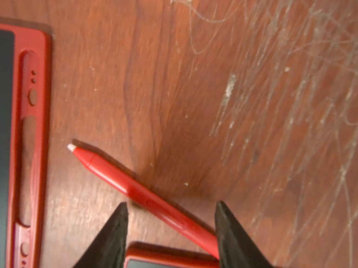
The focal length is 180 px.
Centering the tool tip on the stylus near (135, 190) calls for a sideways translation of 2.2 centimeters left.
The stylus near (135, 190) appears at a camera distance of 9.8 centimeters.
